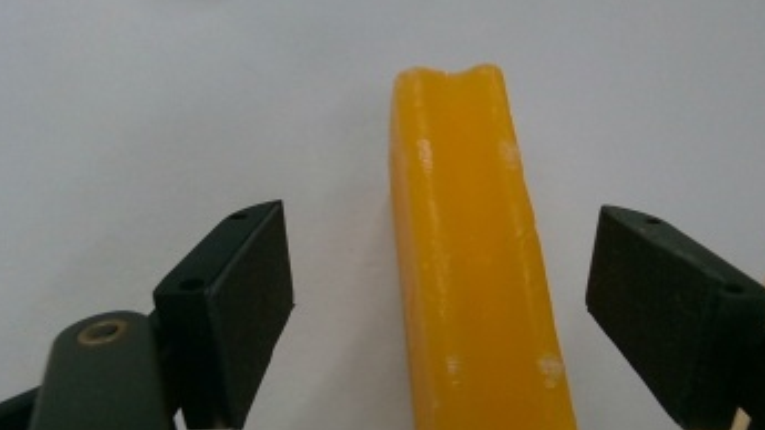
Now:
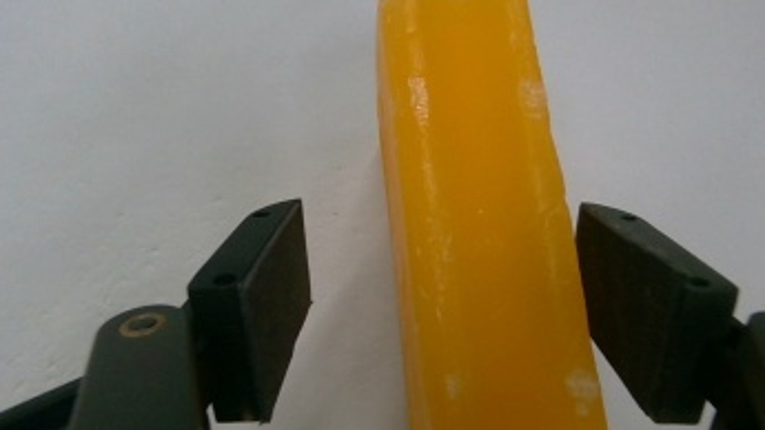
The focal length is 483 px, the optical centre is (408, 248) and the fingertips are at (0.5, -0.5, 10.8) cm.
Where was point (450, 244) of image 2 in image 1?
[449, 259]
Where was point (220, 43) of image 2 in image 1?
[254, 108]
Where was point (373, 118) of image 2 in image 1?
[385, 172]
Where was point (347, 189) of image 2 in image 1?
[361, 230]
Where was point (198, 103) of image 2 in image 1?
[233, 157]
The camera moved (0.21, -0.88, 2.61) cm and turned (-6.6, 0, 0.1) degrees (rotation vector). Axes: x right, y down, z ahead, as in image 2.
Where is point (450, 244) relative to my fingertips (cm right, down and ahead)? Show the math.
Same point in image 1: (449, 259)
Lens distortion: small
With the camera's turn undone = (449, 259) rotated by (6.6, 0, -0.1) degrees = (449, 203)
Parallax in y = 203 - 244 = -41 px
Pixels from centre = 203 - 248 = -45 px
Depth = (focal length * move down - pixels from centre * move ahead) / parallax = (483 * (-0.88) - (-45) * 2.61) / (-41) = (-425.04 - (-117.45)) / (-41) = -307.59 / (-41) = 7.5 cm
Right of the camera = (x - centre x) * depth / focal length = (450 - 408) * 7.5 / 483 = 0.7 cm
Down from the camera = (y - centre y) * depth / focal length = (244 - 248) * 7.5 / 483 = -0.1 cm
From the fingertips = (right, down, depth) - fingertips = (0.7, -0.1, 7.5) - (0.5, -0.5, 10.8) = (0.2, 0.4, -3.3) cm
Would the fingertips close on that exact spot? maybe
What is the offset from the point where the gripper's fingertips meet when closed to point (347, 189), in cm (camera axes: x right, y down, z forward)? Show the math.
Same point in image 1: (361, 230)
Lens distortion: small
With the camera's turn undone = (361, 230) rotated by (6.6, 0, -0.1) degrees = (360, 174)
Parallax in y = 174 - 189 = -15 px
Pixels from centre = 174 - 248 = -74 px
Depth = (focal length * move down - pixels from centre * move ahead) / parallax = (483 * (-0.88) - (-74) * 2.61) / (-15) = (-425.04 - (-193.14)) / (-15) = -231.9 / (-15) = 15.5 cm
Right of the camera = (x - centre x) * depth / focal length = (347 - 408) * 15.5 / 483 = -2.0 cm
Down from the camera = (y - centre y) * depth / focal length = (189 - 248) * 15.5 / 483 = -1.9 cm
From the fingertips = (right, down, depth) - fingertips = (-2.0, -1.9, 15.5) - (0.5, -0.5, 10.8) = (-2.5, -1.4, 4.7) cm
Would the fingertips close on that exact spot? no
